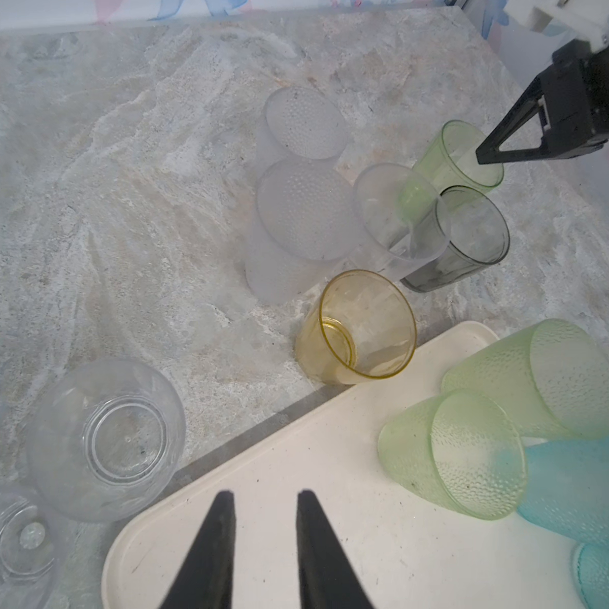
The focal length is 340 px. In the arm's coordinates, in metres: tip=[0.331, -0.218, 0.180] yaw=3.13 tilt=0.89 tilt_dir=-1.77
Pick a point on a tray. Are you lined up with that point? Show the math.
Tray: pixel (431, 556)
Spot straight below the gripper: (214, 484)
Error right in the image ≈ 0.173 m
Error up in the image ≈ -0.051 m
Image right, in the arm's axes = (cos(yaw), sin(yaw)) = (cos(3.13), sin(3.13)) = (-1.000, 0.012)
Image up, in the arm's axes = (-sin(yaw), cos(yaw)) = (-0.012, -1.000)
Move = error right * image right + error up * image up = 0.173 * (-1.000, 0.012) + (-0.051) * (-0.012, -1.000) = (-0.172, 0.053) m
Goal = tip + move = (0.331, -0.218) + (-0.172, 0.053) = (0.159, -0.165) m
Distance to move = sqrt((-0.172)^2 + 0.053^2) = 0.180 m
Lined up (within 0.02 m)? 0.180 >= 0.02, so no
